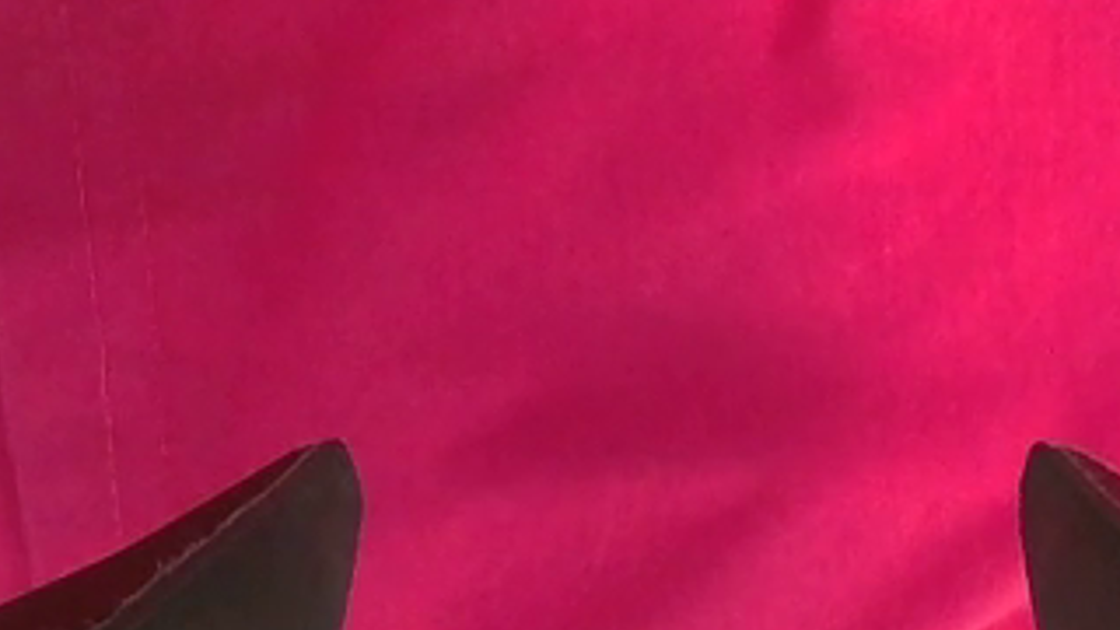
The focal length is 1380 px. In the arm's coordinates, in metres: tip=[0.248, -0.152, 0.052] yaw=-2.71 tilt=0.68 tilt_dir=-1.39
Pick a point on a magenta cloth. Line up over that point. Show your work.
Magenta cloth: pixel (684, 1)
Spot straight below the gripper: (627, 378)
Error right in the image ≈ 0.009 m
Error up in the image ≈ 0.050 m
Image right, in the arm's axes = (cos(yaw), sin(yaw)) = (cos(-2.71), sin(-2.71)) = (-0.908, -0.418)
Image up, in the arm's axes = (-sin(yaw), cos(yaw)) = (0.418, -0.908)
Move = error right × image right + error up × image up = 0.009 × (-0.908, -0.418) + 0.050 × (0.418, -0.908) = (0.013, -0.049) m
Goal = tip + move = (0.248, -0.152) + (0.013, -0.049) = (0.261, -0.201) m
Distance to move = √(0.013² + (-0.049)²) = 0.051 m
Lined up before the move (within 0.02 m)? 0.051 ≥ 0.02, so no
